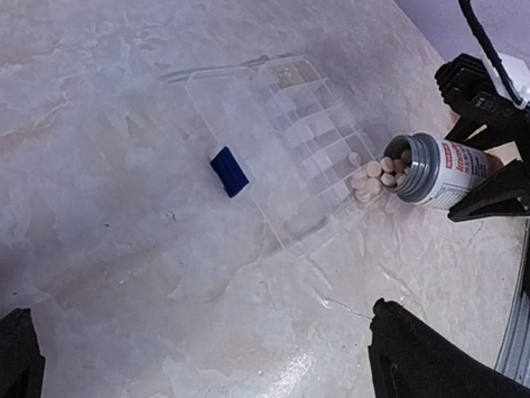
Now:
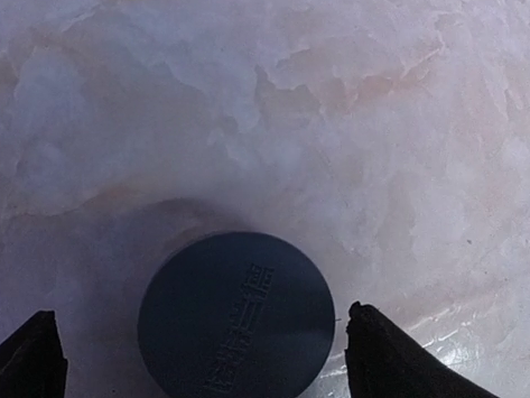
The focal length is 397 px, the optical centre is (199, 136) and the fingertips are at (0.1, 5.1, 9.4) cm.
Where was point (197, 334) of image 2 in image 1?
out of view
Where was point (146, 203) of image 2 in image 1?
out of view
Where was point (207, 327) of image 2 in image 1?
out of view
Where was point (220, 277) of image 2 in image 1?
out of view
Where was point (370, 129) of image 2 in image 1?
[11, 167]
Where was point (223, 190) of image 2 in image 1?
out of view
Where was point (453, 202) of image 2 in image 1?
[85, 201]
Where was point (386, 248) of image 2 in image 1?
[36, 240]
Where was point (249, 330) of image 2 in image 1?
out of view
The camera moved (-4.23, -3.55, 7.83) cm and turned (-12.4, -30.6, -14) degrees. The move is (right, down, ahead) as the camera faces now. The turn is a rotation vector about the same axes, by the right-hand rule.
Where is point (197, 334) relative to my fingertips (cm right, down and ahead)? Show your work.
Same point in image 1: out of view, so can't triangulate
Depth by eye ≈ 8.9 cm
Right of the camera ≈ 0.0 cm
Down from the camera ≈ 4.9 cm
From the fingertips = (right, down, depth) - fingertips = (0.0, 4.9, 8.9) - (0.1, 5.1, 9.4) = (-0.1, -0.2, -0.5) cm
Between the fingers? yes
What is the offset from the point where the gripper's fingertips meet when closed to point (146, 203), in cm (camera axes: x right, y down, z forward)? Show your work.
Same point in image 1: out of view, so can't triangulate
Depth by eye ≈ 11.6 cm
Right of the camera = (x - centre x) * depth / focal length = (146 - 199) * 11.6 / 397 = -1.5 cm
Down from the camera = (y - centre y) * depth / focal length = (203 - 136) * 11.6 / 397 = 2.0 cm
From the fingertips = (right, down, depth) - fingertips = (-1.5, 2.0, 11.6) - (0.1, 5.1, 9.4) = (-1.6, -3.1, 2.2) cm
Between the fingers? no
